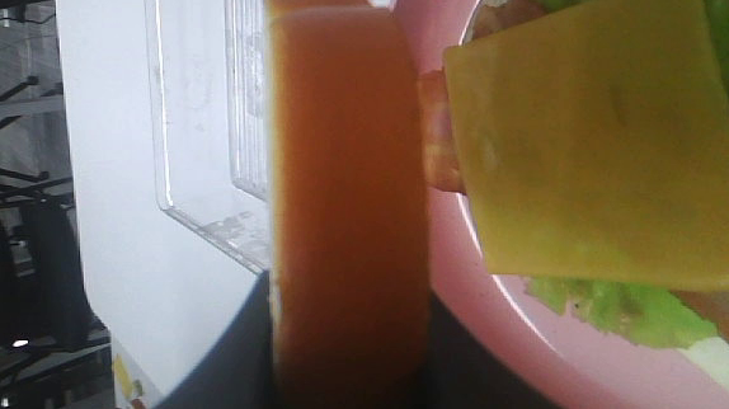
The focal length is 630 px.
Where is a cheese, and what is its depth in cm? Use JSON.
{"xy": [592, 118], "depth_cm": 18.0}
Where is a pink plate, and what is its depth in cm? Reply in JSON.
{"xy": [648, 398], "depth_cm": 20.8}
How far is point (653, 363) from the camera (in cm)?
20.7
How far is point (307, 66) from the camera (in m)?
0.08
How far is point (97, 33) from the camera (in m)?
0.58
